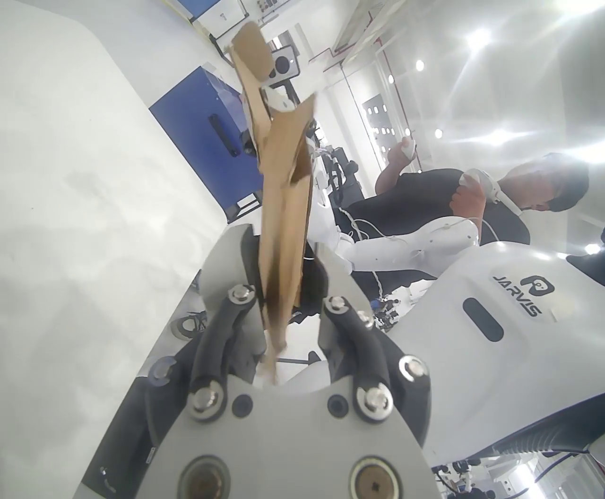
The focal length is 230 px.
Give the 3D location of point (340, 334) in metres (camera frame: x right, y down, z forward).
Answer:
(0.017, 0.031, 0.081)

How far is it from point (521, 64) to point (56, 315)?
6151mm

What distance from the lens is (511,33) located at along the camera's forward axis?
328.4cm

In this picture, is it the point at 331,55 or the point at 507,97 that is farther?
the point at 331,55

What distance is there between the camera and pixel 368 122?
21.595 feet

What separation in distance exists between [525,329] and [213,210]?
68.7 cm

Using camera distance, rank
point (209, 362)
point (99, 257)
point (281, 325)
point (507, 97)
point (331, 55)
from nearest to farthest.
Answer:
1. point (209, 362)
2. point (281, 325)
3. point (99, 257)
4. point (507, 97)
5. point (331, 55)

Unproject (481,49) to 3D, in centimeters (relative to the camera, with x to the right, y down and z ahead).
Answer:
(357.5, -380.0, 384.9)

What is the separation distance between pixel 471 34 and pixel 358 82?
3.057 m

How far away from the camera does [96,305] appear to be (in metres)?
0.276

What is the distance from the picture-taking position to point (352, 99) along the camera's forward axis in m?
6.472

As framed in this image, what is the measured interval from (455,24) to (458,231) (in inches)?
251.69

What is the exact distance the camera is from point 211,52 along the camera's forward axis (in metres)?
4.555

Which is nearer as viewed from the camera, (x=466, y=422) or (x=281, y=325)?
(x=281, y=325)

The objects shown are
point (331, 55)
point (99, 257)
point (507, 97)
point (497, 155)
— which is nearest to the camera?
point (99, 257)

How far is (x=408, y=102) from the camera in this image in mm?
6050

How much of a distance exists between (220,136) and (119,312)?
615 millimetres

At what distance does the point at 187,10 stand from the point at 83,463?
5946mm

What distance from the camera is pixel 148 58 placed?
2118 mm

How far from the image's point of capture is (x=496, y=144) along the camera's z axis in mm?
4405

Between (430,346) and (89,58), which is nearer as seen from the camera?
(430,346)

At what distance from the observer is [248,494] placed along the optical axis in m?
0.044

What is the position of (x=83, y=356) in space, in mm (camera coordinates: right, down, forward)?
(-238, 121, 240)
